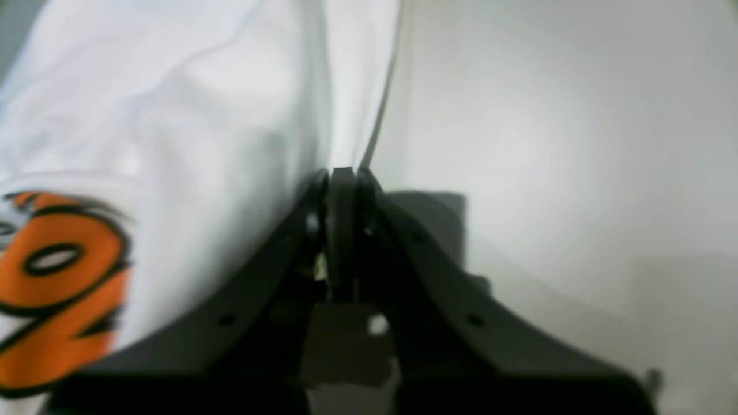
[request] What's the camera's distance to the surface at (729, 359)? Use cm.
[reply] 11.0 centimeters
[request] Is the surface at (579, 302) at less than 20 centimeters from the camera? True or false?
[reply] True
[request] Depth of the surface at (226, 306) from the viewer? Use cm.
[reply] 6.1 centimeters
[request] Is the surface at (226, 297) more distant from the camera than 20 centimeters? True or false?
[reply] False
